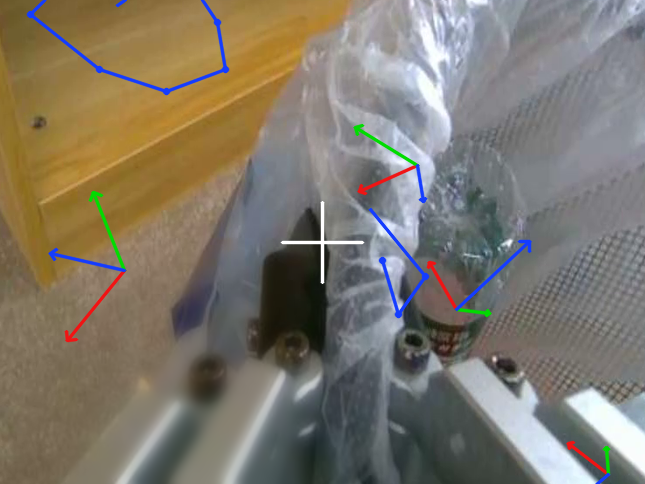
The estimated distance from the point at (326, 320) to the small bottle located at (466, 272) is 12.0cm.
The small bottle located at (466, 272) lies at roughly 20.6cm from the camera.
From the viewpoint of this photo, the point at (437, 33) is 11.9cm away.
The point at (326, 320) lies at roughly 10.6cm from the camera.
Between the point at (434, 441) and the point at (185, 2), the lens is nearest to the point at (434, 441).
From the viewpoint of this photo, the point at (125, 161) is 39.0cm away.
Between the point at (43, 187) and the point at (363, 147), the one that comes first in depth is the point at (363, 147).
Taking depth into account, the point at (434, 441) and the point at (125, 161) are 37.4cm apart.
